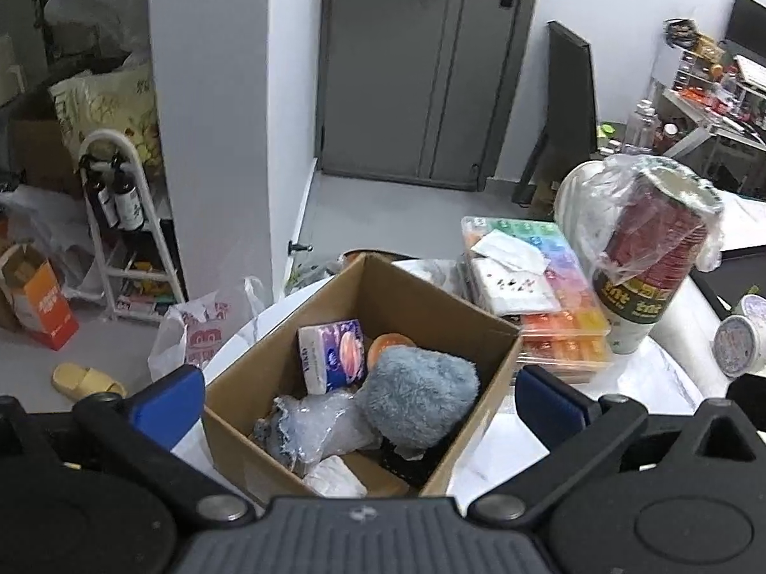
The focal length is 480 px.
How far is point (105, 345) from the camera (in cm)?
122.5
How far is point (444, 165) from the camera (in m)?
2.00
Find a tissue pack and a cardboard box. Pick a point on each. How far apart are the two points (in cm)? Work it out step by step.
Tissue pack: at (331, 355), depth ≈ 35.7 cm
Cardboard box: at (468, 333), depth ≈ 38.7 cm
Difference across the image ≈ 11.2 cm
Depth difference = 38.7 - 35.7 = 3.0 cm
Straight-line distance = √(difference across the image² + depth difference²) = √(11.2² + 3.0²) = 11.6 cm
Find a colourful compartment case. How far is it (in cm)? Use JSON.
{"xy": [575, 298], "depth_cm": 45.5}
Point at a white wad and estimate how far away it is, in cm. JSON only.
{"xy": [335, 475], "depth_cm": 31.6}
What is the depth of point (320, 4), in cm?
152.1
